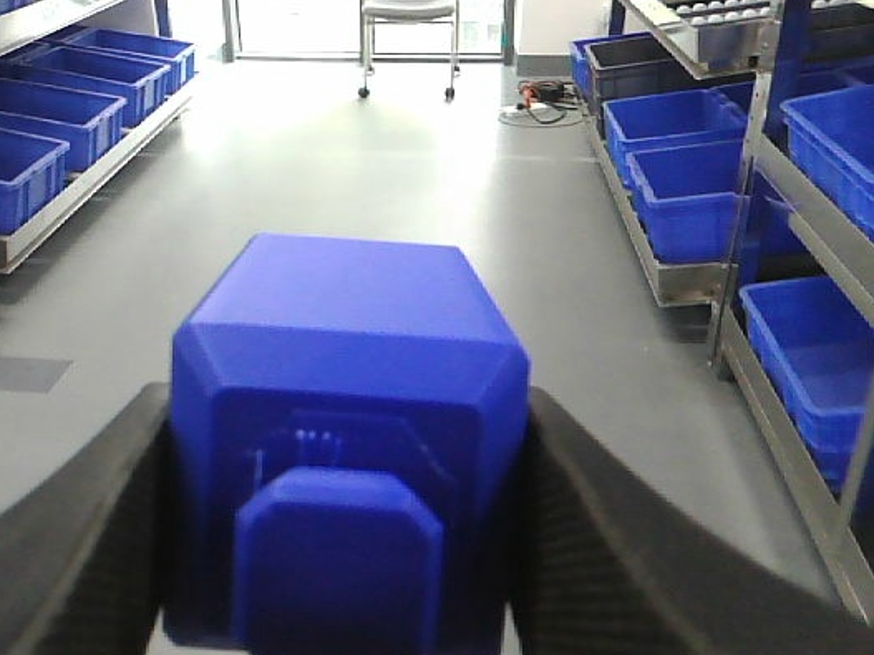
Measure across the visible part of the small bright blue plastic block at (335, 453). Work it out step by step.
True size ~ 4.3 cm
Opposite edges: (167, 442), (520, 466)
Size in the image = sqrt((520 - 167)**2 + (466 - 442)**2) = 354 px
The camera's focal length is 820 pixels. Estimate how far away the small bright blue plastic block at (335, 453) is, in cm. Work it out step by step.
Distance from the camera = focal length * true size / size in the image = 820 * 4.3 / 354 = 10.0 cm
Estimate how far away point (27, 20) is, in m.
2.208
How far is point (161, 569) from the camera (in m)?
0.099
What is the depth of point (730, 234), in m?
1.788
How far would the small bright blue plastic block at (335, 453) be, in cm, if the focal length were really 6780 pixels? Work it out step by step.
Distance from the camera = focal length * true size / size in the image = 6780 * 4.3 / 354 = 82.4 cm
